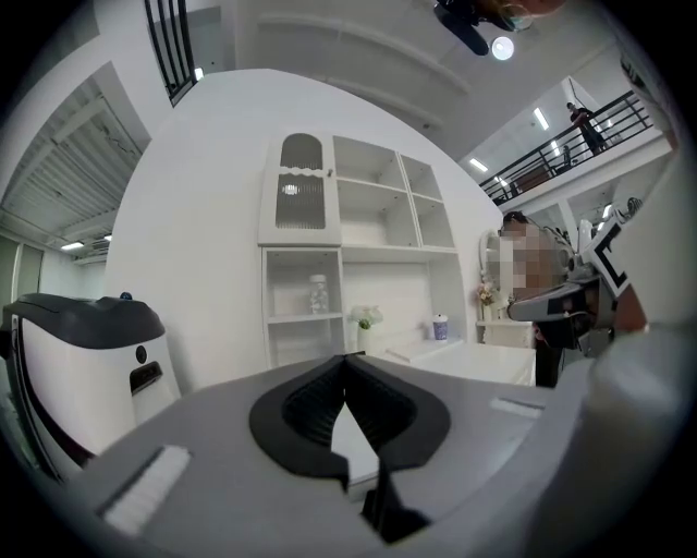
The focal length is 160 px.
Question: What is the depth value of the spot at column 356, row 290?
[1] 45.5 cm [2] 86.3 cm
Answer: [2]

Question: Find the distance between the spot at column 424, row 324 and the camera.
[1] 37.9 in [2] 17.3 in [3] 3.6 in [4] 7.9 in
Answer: [1]

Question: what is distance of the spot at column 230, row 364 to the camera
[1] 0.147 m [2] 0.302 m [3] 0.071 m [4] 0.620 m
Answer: [4]

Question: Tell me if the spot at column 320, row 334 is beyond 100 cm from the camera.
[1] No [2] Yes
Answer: [1]

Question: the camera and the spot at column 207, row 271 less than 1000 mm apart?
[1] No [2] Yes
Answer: [2]

